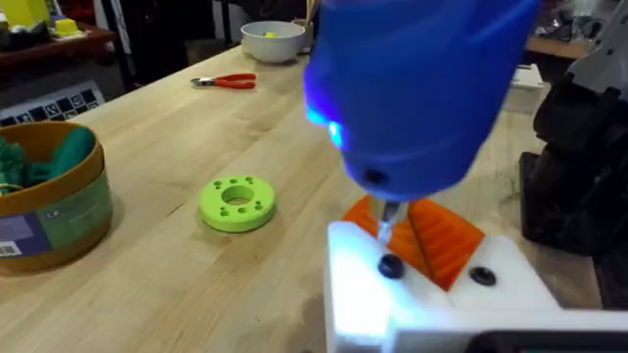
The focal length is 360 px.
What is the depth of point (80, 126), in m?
0.36
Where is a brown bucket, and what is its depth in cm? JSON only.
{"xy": [49, 212], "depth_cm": 31.4}
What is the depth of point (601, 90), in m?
0.34
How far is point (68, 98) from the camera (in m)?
1.47
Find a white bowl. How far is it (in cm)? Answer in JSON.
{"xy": [273, 39], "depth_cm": 79.5}
